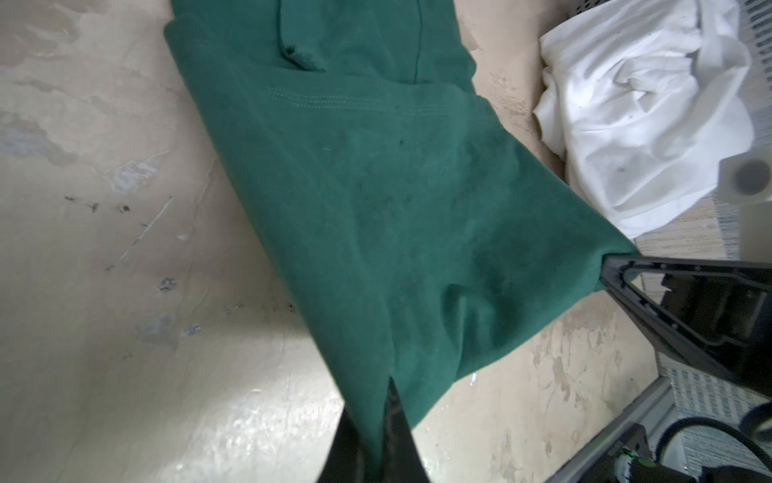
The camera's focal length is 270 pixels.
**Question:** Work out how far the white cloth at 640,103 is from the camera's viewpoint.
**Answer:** around 316 millimetres

